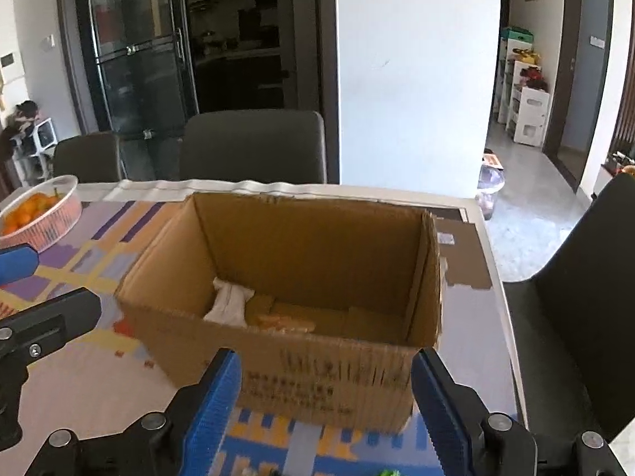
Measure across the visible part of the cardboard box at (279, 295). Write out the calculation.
Real size ~ 19.5 cm
Edge pixels: (266, 411), (291, 198)
Size in the image = sqrt((291 - 266)**2 + (411 - 198)**2) = 214 px
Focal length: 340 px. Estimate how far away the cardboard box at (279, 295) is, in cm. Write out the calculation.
Depth = focal length * real size / size in the image = 340 * 19.5 / 214 = 31.0 cm
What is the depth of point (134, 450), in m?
0.06
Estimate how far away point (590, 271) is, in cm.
53.5
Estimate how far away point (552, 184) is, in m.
2.29
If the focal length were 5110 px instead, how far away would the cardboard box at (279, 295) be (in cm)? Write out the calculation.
Depth = focal length * real size / size in the image = 5110 * 19.5 / 214 = 465.6 cm
